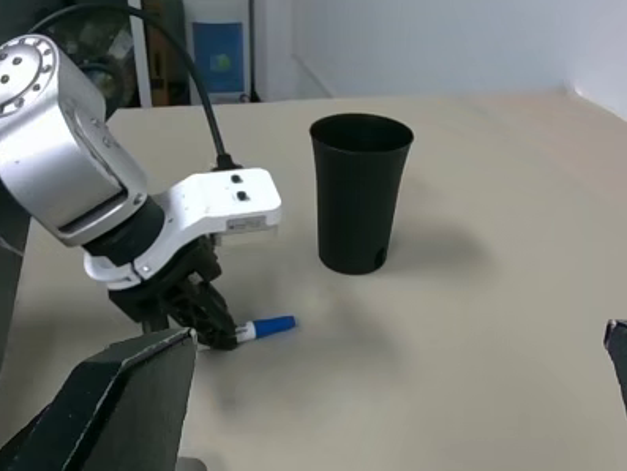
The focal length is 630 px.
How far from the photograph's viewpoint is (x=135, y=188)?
350 mm

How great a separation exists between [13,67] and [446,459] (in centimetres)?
32.2

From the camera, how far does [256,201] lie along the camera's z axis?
0.38 metres

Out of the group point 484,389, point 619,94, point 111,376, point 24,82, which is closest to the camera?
point 111,376

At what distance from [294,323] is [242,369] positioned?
0.06m

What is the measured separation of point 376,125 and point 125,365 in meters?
0.47

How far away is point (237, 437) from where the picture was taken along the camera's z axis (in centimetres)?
36.3

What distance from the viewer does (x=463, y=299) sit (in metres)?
0.49

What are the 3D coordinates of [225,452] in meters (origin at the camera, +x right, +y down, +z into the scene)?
(-0.051, 0.125, 0.352)

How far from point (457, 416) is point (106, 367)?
349 millimetres

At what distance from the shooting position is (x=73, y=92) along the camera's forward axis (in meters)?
0.34

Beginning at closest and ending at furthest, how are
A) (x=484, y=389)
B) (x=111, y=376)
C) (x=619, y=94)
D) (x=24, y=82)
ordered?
(x=111, y=376), (x=24, y=82), (x=484, y=389), (x=619, y=94)

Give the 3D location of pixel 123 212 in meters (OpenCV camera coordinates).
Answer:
(-0.103, -0.012, 0.344)

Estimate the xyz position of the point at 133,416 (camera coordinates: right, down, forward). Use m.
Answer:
(-0.022, 0.022, 0.075)

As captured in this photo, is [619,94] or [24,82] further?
[619,94]

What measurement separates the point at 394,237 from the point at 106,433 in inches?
20.12

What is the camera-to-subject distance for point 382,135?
524 mm

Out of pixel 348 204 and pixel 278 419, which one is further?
pixel 348 204

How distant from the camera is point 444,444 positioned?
369 mm

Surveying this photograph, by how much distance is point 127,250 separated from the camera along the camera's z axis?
0.36 meters

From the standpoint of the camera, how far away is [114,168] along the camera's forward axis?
1.112ft

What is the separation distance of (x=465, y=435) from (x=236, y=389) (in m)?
0.15
